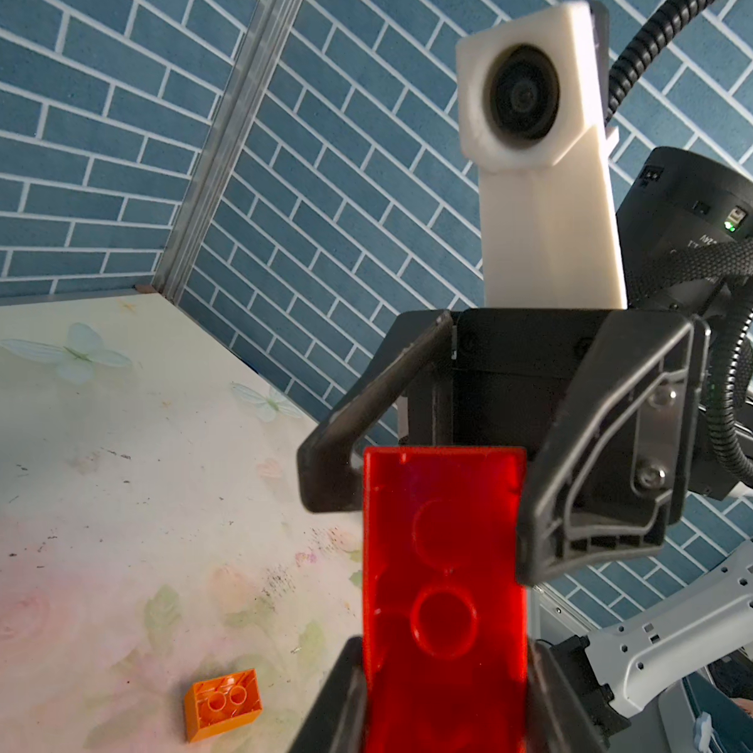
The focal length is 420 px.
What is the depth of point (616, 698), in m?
0.406
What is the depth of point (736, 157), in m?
0.516
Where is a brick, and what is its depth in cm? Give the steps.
Position in the image: (446, 588)
Edge pixels: (363, 599), (526, 599)
Span in pixels = 526 - 363 = 163 px
Real span ~ 3.0 cm
Depth = focal length * real span / span in pixels = 420 * 3.0 / 163 = 7.7 cm
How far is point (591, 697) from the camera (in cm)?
41.1
